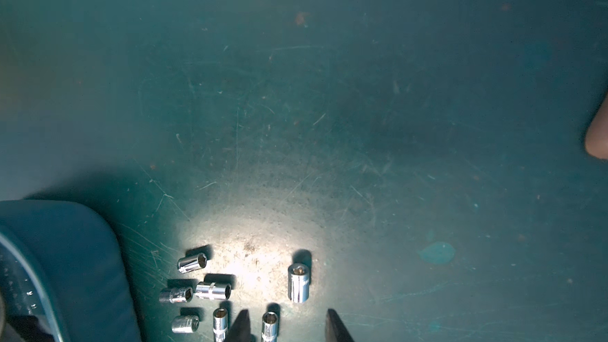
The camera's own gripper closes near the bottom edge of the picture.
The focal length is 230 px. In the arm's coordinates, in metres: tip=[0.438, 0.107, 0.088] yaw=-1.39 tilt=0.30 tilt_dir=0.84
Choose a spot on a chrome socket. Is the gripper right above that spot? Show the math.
Chrome socket: at (299, 271)
Spot straight below the gripper: (302, 248)
Error right in the picture ≈ -0.002 m
Error up in the picture ≈ -0.014 m
Picture right, in the arm's axes = (cos(yaw), sin(yaw)) = (cos(-1.39), sin(-1.39)) = (0.180, -0.984)
Picture up, in the arm's axes = (-sin(yaw), cos(yaw)) = (0.984, 0.180)
Move = error right × picture right + error up × picture up = -0.002 × (0.180, -0.984) + (-0.014) × (0.984, 0.180) = (-0.014, -0.001) m
Goal = tip + move = (0.438, 0.107) + (-0.014, -0.001) = (0.424, 0.106) m
Length of the move = √((-0.014)² + (-0.001)²) = 0.014 m
Lined up (within 0.02 m)? 0.014 < 0.02, so yes
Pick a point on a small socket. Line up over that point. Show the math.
Small socket: at (191, 263)
Spot straight below the gripper: (302, 248)
Error right in the picture ≈ -0.085 m
Error up in the picture ≈ -0.014 m
Picture right, in the arm's axes = (cos(yaw), sin(yaw)) = (cos(-1.39), sin(-1.39)) = (0.180, -0.984)
Picture up, in the arm's axes = (-sin(yaw), cos(yaw)) = (0.984, 0.180)
Move = error right × picture right + error up × picture up = -0.085 × (0.180, -0.984) + (-0.014) × (0.984, 0.180) = (-0.029, 0.081) m
Goal = tip + move = (0.438, 0.107) + (-0.029, 0.081) = (0.409, 0.188) m
Length of the move = √((-0.029)² + 0.081²) = 0.086 m
Lined up to begin with (within 0.02 m)? 0.086 ≥ 0.02, so no
